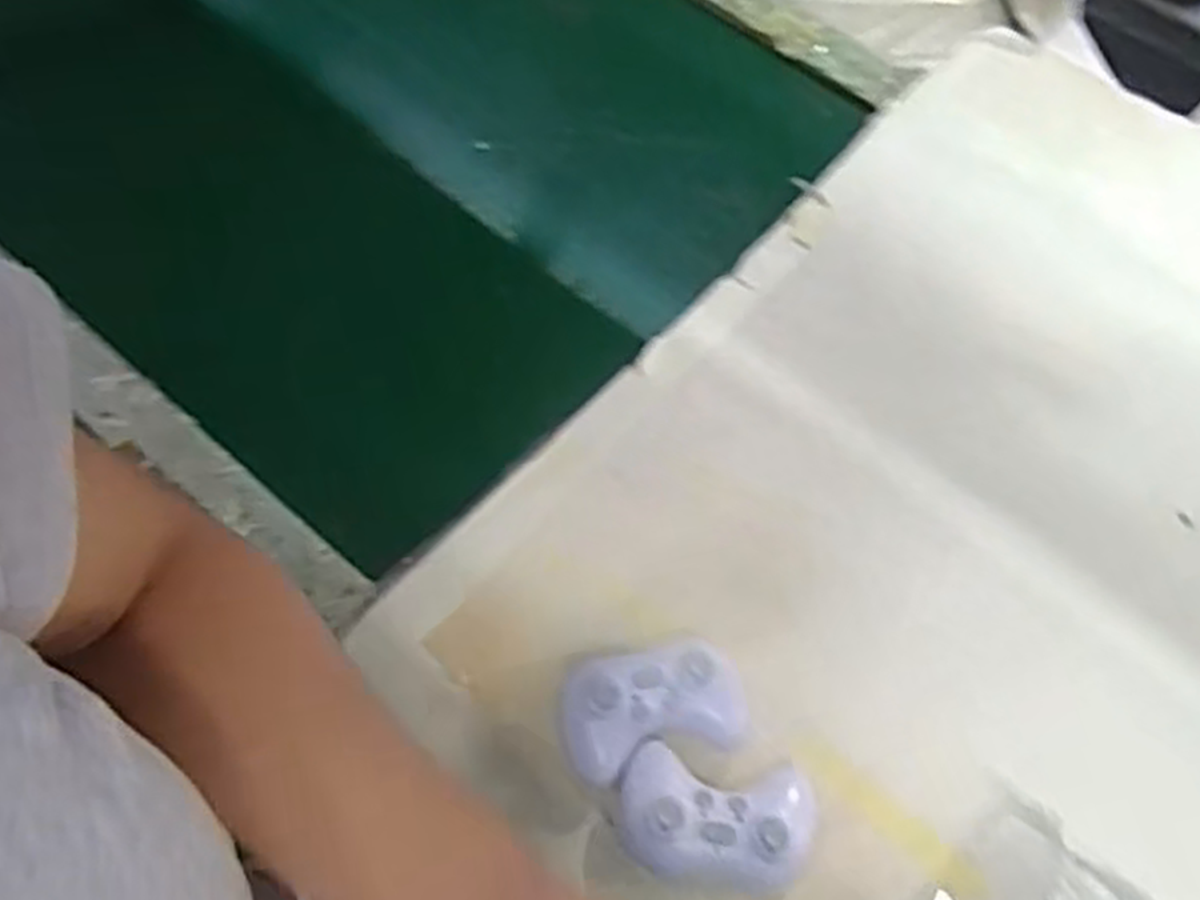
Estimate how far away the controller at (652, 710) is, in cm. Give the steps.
Edge pixels: (559, 733), (739, 682)
Physical size: about 11.4 cm
Apparent size = sqrt((739 - 559)^2 + (733 - 682)^2) = 187 px
Focal length: about 1050 px
Depth = focal length * physical size / apparent size = 1050 * 11.4 / 187 = 64.0 cm
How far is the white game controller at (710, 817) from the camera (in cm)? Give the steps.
Edge pixels: (610, 799), (814, 840)
Physical size: about 12.1 cm
Apparent size = sqrt((814 - 610)^2 + (840 - 799)^2) = 208 px
Depth = focal length * physical size / apparent size = 1050 * 12.1 / 208 = 61.1 cm
